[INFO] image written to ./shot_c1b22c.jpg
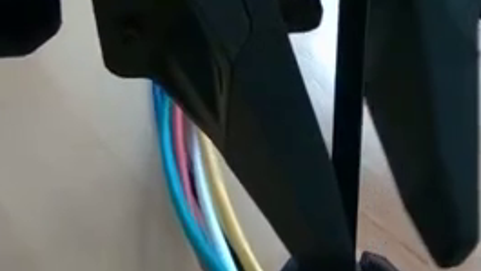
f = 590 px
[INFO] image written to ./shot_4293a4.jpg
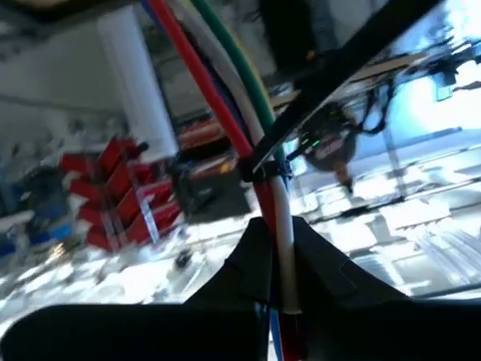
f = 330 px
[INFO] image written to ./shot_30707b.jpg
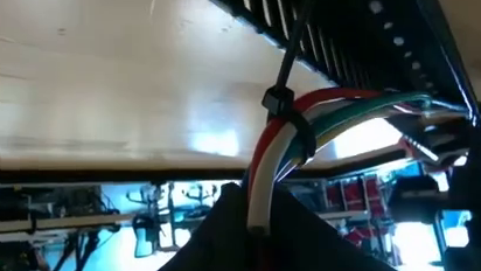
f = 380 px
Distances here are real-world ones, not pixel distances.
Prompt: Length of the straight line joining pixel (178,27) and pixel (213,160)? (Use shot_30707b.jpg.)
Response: 405 millimeters

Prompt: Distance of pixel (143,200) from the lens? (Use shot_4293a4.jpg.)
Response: 3875 millimeters

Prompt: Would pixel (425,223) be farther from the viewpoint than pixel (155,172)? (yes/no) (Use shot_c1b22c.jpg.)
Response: no

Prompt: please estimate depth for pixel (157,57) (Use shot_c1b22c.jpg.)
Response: 130 millimeters

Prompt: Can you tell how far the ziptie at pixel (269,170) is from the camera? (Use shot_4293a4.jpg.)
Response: 94 millimeters

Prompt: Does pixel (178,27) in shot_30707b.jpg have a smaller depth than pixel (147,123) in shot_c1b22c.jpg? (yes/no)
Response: yes

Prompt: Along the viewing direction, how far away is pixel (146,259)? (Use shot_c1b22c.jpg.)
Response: 200 millimeters

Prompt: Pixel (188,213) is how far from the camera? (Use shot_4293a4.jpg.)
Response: 3029 millimeters

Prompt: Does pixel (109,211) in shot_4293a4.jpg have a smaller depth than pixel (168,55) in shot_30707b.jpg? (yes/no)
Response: no

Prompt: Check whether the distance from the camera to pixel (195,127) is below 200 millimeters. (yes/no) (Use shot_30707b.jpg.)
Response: no

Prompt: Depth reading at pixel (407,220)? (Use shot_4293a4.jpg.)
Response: 3668 millimeters

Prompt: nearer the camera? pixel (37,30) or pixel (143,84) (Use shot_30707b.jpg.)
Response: pixel (37,30)

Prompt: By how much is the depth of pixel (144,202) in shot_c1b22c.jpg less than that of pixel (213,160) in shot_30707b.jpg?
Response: 366 millimeters

